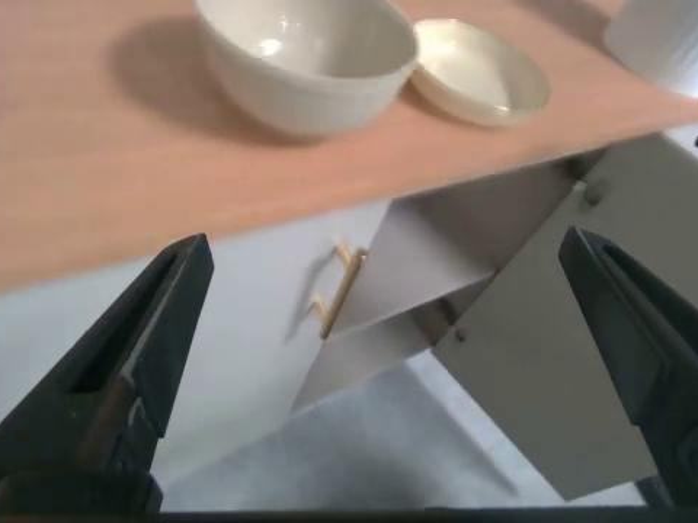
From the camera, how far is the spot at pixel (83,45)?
It's 292 mm away.
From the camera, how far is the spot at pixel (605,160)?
It's 603 mm away.
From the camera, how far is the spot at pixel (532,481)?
It's 1033 mm away.
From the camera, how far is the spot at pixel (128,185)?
It's 229 mm away.
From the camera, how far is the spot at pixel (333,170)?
It's 282 mm away.
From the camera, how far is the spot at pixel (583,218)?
It's 650 mm away.
